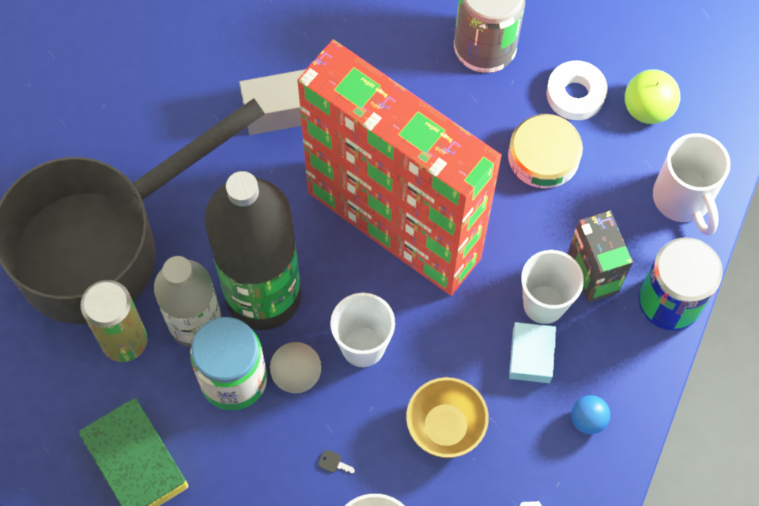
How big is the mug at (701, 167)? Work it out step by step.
Physical size ≈ 10.9 cm
Edges: (678, 221), (715, 139)
Apparent size = √((715 − 678)² + (221 − 139)²) = 90 px
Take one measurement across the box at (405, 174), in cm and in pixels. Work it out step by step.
Physical size ≈ 25.9 cm
Edges: (298, 98), (485, 232)
Apparent size = √((485 − 298)² + (232 − 98)²) = 230 px
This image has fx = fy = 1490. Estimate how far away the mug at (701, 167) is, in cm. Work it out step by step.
Depth = focal length × physical size / apparent size = 1490 × 10.9 / 90 = 180.5 cm
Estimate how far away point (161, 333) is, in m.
1.71
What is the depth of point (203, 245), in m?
1.75
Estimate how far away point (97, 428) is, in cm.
163.2
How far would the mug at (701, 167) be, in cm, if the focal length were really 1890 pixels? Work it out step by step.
Depth = focal length × physical size / apparent size = 1890 × 10.9 / 90 = 228.9 cm
